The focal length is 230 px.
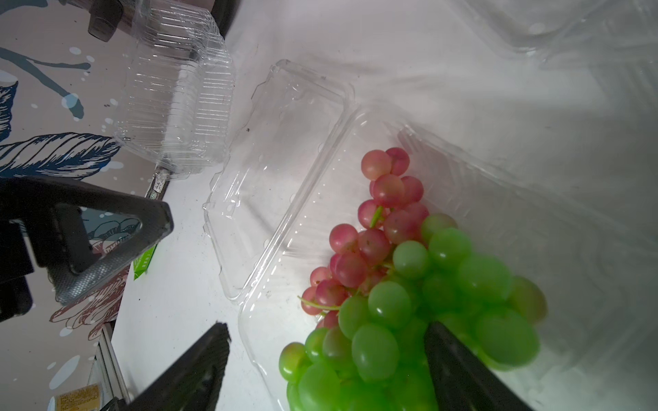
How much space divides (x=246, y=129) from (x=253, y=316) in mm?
214

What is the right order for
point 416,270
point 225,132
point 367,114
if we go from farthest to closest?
point 225,132, point 367,114, point 416,270

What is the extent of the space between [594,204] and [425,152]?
0.085 m

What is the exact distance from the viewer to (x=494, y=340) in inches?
3.51

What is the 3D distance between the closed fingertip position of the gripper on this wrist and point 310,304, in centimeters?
5.9

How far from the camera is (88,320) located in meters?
0.524

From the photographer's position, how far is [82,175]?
473 millimetres

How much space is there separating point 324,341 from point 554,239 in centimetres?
12.6

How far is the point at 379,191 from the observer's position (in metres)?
0.132

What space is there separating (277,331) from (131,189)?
1.761 feet

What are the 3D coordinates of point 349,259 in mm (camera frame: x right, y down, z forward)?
(13, 30, 131)

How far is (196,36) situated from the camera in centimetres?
25.9

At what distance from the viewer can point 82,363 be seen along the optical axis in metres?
0.531

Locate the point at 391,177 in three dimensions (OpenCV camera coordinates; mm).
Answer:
(37, -14, 134)

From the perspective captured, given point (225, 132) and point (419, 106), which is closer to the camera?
point (419, 106)

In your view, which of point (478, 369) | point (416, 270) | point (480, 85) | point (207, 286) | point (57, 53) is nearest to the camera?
point (478, 369)

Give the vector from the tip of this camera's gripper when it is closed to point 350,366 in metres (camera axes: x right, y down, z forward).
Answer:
(0.010, 0.019, 0.011)

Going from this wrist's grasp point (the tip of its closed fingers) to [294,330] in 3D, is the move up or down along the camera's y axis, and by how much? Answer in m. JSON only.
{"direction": "down", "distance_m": 0.055}

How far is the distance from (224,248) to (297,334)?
0.146 metres

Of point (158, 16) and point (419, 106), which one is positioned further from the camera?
point (158, 16)

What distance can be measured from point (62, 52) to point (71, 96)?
2.72 inches

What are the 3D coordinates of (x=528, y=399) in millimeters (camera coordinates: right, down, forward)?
(100, 90, 114)

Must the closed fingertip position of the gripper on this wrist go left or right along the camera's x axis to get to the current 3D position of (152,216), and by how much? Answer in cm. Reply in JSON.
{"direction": "left", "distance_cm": 9.0}

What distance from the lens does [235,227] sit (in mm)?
284

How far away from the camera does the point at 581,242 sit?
0.364 ft

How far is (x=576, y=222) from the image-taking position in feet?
0.371

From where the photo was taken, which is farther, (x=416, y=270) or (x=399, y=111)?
(x=399, y=111)
